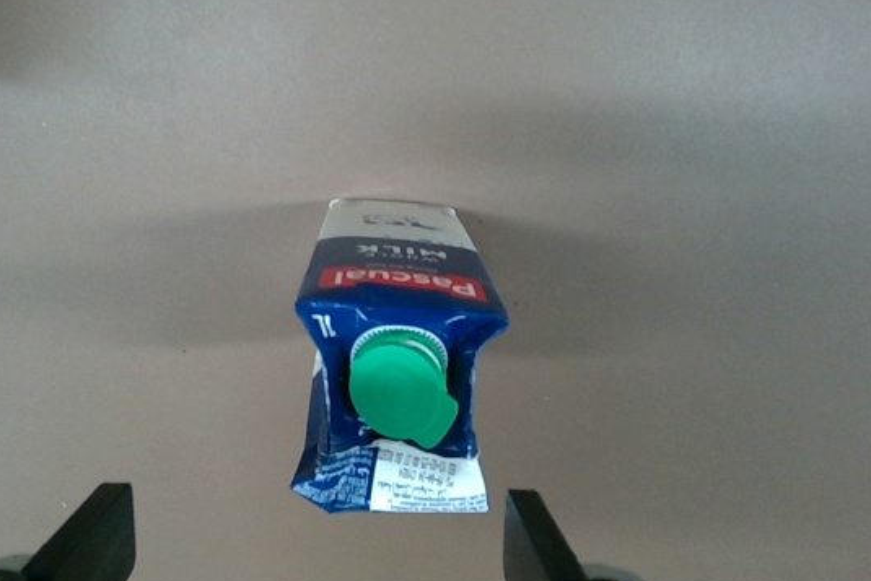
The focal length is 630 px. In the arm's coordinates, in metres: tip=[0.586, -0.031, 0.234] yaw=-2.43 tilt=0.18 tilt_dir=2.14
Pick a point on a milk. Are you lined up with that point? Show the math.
Milk: pixel (396, 378)
Where the gripper would land: (330, 448)
Gap right in the picture ~ 0.021 m
Gap up in the picture ~ 0.027 m
Picture right, in the arm's axes = (cos(yaw), sin(yaw)) = (cos(-2.43), sin(-2.43)) = (-0.757, -0.653)
Picture up, in the arm's axes = (-sin(yaw), cos(yaw)) = (0.653, -0.757)
Move = gap right * picture right + gap up * picture up = 0.021 * (-0.757, -0.653) + 0.027 * (0.653, -0.757) = (0.002, -0.034) m
Target = tip + move = (0.586, -0.031) + (0.002, -0.034) = (0.588, -0.065) m
Length of the move = sqrt(0.002**2 + (-0.034)**2) = 0.034 m
Lined up (within 0.02 m)? 0.034 >= 0.02, so no
